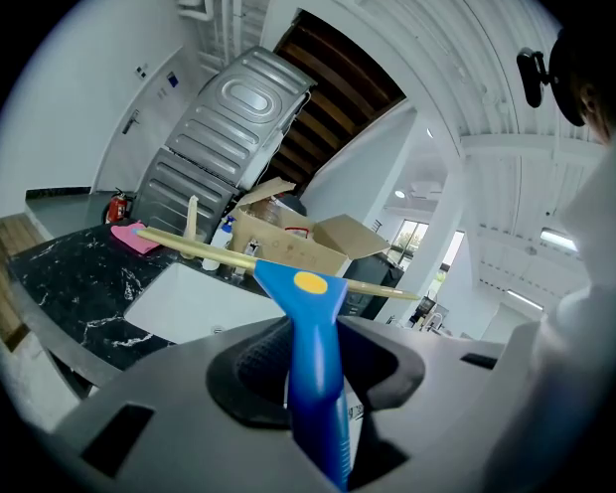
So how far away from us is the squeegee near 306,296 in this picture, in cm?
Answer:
Around 11.8 cm.
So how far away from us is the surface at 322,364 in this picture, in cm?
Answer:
Around 8.6 cm.
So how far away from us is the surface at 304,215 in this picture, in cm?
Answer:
Around 160.8 cm.
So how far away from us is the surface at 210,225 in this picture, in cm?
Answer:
Around 71.2 cm.
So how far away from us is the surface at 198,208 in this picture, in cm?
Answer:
Around 66.4 cm.
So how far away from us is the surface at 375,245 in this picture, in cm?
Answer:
Around 76.7 cm.
